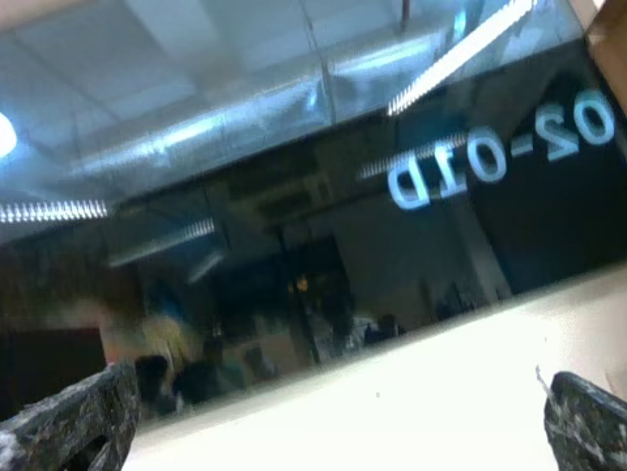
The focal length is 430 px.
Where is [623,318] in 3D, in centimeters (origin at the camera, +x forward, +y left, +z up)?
(64.0, -49.9, -13.3)

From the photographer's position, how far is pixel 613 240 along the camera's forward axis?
0.919 metres

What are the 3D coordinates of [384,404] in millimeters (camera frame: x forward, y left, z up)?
(681, -117, -275)

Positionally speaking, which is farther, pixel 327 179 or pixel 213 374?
pixel 327 179

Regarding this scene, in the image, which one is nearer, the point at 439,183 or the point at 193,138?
the point at 439,183

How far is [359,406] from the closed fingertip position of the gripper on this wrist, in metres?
0.646

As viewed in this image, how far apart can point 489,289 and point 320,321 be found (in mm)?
398

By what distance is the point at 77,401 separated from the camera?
7.8 cm

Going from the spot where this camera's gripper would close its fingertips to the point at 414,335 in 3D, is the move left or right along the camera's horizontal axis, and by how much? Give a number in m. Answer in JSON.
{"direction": "right", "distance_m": 0.167}

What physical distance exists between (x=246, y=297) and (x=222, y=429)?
0.383 meters

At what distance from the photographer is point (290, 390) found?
0.718 meters

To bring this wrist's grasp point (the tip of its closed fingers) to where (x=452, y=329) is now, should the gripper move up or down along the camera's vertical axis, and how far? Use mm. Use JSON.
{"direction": "down", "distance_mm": 123}

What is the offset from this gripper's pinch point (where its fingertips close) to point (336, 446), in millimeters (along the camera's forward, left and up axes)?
(576, -30, -301)

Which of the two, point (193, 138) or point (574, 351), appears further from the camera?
point (193, 138)

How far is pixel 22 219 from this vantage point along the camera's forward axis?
3.790 feet

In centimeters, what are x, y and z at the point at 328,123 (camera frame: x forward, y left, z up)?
(112.9, -4.2, 29.8)

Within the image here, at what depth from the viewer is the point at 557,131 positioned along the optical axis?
105.3cm

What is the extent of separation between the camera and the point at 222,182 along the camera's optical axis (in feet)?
3.866

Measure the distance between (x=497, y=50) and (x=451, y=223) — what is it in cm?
52.1

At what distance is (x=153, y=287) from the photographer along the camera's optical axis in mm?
1110

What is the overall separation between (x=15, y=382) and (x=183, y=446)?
374 mm

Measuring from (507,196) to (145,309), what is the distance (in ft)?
3.105

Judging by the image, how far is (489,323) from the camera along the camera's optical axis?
2.270 ft

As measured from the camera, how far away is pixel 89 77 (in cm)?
104.2

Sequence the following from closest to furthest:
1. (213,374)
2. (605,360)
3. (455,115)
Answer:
(605,360), (213,374), (455,115)

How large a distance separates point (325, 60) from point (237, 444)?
3.079 ft

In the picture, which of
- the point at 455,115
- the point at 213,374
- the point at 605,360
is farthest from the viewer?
the point at 455,115
